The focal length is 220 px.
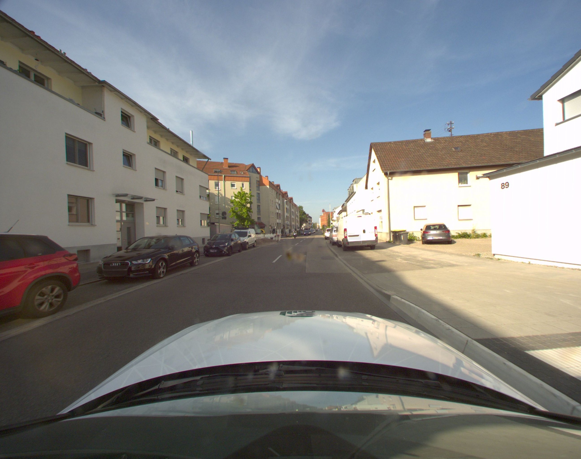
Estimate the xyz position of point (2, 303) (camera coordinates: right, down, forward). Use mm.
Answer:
(-4630, 1171, 3450)

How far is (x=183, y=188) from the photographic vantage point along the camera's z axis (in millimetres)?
18866

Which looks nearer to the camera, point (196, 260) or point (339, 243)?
point (196, 260)

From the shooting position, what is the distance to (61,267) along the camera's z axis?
433 centimetres

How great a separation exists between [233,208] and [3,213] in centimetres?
3181

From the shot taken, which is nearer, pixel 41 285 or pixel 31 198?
pixel 41 285

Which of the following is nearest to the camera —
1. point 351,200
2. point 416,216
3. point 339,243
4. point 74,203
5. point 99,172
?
point 74,203

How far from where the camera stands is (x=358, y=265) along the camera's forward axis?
29.6 ft

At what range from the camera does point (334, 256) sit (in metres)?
12.1

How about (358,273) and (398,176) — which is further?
(398,176)

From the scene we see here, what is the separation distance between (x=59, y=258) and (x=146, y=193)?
1173 cm

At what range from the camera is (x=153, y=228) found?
49.1 feet

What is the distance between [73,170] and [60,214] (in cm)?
213

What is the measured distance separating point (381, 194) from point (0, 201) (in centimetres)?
2255

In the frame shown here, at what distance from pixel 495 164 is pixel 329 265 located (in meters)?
18.0

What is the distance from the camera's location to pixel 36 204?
339 inches

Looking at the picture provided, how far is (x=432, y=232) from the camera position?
14.3 metres

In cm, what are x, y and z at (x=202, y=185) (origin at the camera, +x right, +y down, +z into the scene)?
(-937, -432, 2215)

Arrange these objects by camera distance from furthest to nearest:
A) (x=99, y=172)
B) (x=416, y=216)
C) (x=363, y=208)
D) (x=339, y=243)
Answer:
(x=363, y=208), (x=416, y=216), (x=339, y=243), (x=99, y=172)

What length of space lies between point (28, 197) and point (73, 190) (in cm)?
169

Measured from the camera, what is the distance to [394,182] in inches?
748

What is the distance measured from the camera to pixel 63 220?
375 inches

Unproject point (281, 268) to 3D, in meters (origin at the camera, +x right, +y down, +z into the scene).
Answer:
(-0.52, 1.57, 8.57)
